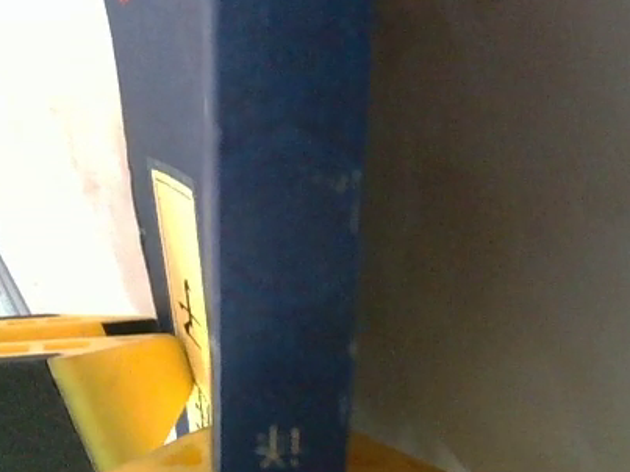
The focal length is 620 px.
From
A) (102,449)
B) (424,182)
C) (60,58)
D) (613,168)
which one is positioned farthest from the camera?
(60,58)

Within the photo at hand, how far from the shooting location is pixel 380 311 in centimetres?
10.5

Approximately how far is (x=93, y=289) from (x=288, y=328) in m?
0.226

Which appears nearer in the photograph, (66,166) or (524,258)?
(524,258)

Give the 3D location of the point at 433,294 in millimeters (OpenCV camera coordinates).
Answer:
(18, 9, 94)

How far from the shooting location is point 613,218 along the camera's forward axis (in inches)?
2.71

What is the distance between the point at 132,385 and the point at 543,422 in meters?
0.083

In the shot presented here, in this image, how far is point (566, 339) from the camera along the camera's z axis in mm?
78

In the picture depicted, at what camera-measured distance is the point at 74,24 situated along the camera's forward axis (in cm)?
19.3

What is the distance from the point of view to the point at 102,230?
22.3 cm

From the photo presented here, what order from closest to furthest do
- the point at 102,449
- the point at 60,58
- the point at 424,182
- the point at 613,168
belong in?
the point at 613,168
the point at 424,182
the point at 102,449
the point at 60,58

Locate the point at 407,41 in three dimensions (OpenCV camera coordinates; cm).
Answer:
(1.3, -2.7, 8.5)

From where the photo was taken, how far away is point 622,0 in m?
0.062

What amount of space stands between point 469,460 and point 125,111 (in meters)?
0.122

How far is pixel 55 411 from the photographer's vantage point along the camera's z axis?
114 millimetres

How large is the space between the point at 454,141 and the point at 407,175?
0.035 feet

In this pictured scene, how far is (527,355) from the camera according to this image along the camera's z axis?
3.27 inches

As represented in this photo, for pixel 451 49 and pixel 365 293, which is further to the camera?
pixel 365 293

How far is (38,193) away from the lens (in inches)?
11.67

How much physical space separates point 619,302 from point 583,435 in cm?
1.9

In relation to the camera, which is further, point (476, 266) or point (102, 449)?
point (102, 449)

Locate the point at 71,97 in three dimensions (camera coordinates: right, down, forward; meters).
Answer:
(-0.087, -0.050, 0.213)
